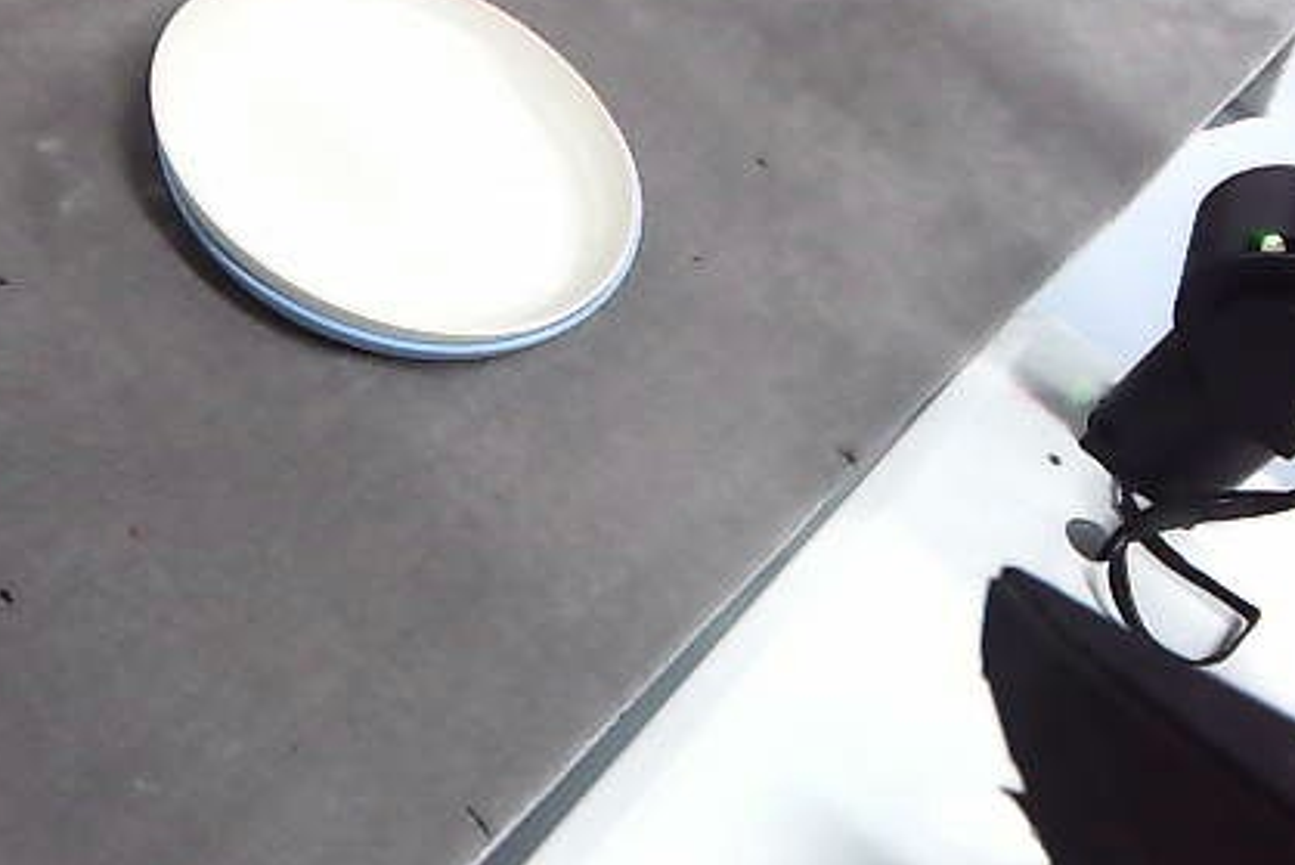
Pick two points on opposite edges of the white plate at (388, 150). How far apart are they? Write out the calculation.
Real span ≈ 20.5 cm
Edges: (160, 46), (631, 261)
Span in pixels = sqrt((631 - 160)^2 + (261 - 46)^2) = 518 px
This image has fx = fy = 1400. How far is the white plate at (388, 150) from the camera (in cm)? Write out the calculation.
Distance from the camera = focal length * real span / span in pixels = 1400 * 20.5 / 518 = 55.4 cm
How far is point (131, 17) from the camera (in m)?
0.61
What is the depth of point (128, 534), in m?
0.45
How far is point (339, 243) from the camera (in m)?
0.55
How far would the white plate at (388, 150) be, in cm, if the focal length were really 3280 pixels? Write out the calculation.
Distance from the camera = focal length * real span / span in pixels = 3280 * 20.5 / 518 = 129.8 cm
